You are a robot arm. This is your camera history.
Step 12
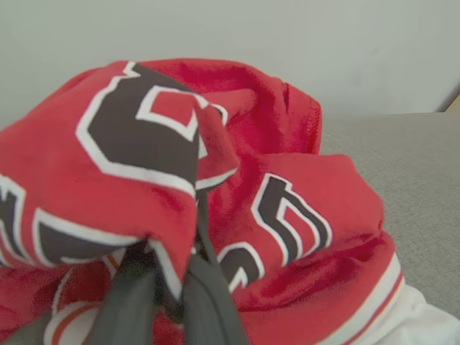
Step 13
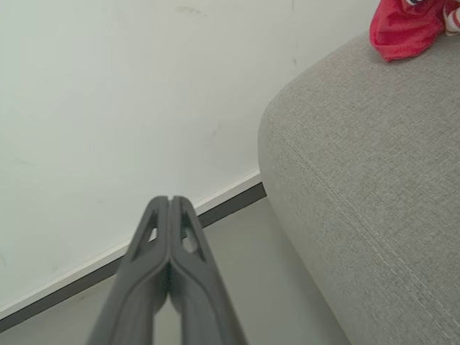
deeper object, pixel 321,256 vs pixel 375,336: pixel 321,256
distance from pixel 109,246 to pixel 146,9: 20.4 in
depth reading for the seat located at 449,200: 9.3 in
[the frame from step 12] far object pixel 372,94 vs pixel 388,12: pixel 372,94
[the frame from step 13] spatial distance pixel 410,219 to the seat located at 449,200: 1.0 in
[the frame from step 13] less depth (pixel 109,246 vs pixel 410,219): pixel 410,219
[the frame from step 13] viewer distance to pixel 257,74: 26.8 in
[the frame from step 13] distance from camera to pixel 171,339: 23.4 in
